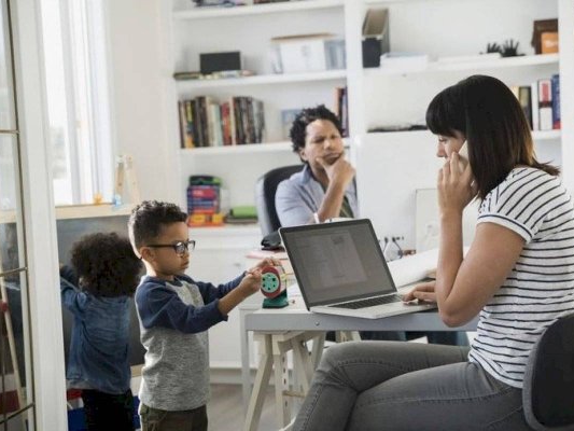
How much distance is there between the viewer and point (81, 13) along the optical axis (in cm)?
469

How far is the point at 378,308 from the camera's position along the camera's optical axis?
7.76ft

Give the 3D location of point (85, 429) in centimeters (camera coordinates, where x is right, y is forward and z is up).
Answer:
(-73, 358, -77)

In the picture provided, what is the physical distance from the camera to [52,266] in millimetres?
3163

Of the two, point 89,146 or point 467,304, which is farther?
point 89,146

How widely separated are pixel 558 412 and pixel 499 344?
7.2 inches

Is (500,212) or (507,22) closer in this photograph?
(500,212)

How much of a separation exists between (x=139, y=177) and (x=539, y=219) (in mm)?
3306

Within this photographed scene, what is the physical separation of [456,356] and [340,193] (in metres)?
1.91

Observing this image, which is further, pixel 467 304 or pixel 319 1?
pixel 319 1

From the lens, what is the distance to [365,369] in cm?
228

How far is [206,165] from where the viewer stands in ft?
18.0

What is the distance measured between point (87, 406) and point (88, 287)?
1.33 ft

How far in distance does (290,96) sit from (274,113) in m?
0.13

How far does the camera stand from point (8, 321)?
2967 millimetres

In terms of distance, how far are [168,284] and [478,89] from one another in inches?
44.1

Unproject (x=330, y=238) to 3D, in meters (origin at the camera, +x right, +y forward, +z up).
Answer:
(0.12, 2.65, -0.06)

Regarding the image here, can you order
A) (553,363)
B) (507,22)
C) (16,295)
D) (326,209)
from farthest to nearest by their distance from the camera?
(507,22)
(326,209)
(16,295)
(553,363)

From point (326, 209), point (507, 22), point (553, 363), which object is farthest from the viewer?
point (507, 22)

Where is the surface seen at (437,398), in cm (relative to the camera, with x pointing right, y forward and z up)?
(33, 213, -40)

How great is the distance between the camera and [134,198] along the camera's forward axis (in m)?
4.33

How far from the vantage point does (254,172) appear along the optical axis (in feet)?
17.8

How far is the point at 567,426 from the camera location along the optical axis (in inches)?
80.4
